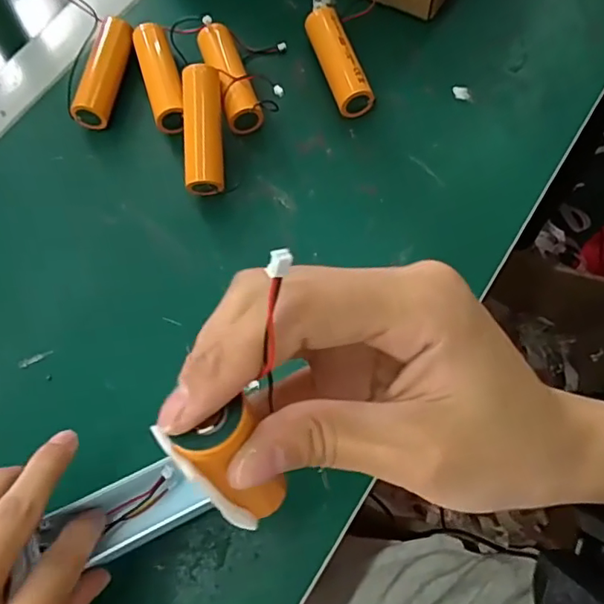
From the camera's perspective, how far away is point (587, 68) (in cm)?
34.6

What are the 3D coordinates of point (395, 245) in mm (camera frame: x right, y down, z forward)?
(52, -31, 305)

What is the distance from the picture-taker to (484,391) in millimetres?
142

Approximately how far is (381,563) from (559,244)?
2.692ft

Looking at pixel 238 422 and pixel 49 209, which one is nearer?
pixel 238 422

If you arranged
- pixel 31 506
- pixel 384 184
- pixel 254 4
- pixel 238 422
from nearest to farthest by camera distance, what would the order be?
pixel 238 422
pixel 31 506
pixel 384 184
pixel 254 4

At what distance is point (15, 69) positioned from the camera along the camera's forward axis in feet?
1.182

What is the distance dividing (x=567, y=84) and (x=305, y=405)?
0.302 meters

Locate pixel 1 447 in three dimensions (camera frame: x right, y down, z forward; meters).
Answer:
(-0.149, 0.072, 0.274)

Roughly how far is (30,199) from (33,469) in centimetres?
18.0

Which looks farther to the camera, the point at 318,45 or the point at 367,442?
the point at 318,45

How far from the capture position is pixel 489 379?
0.464 feet

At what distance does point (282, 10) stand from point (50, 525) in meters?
0.336

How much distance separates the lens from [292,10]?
1.222 ft

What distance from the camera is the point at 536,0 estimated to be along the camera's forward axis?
0.373 metres

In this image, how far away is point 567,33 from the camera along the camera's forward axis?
0.360 meters

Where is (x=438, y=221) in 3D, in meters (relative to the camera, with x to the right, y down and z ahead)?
(0.077, -0.046, 0.312)

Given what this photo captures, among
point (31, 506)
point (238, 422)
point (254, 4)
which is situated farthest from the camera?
point (254, 4)

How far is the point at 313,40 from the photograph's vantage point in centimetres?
34.7

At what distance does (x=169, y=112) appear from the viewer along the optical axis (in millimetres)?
324

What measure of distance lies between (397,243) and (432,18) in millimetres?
168

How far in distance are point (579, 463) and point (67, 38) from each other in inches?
15.17
